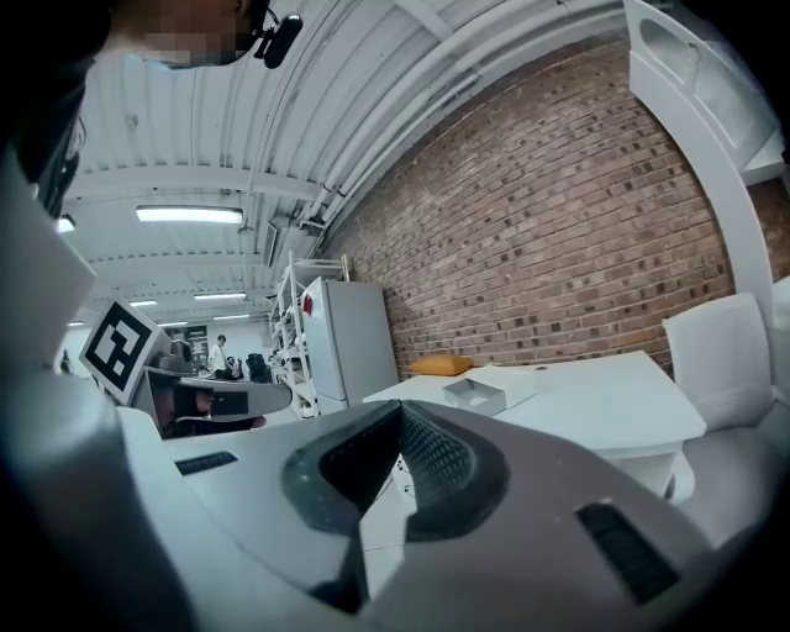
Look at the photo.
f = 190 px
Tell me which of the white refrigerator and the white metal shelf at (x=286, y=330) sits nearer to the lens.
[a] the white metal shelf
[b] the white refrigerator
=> b
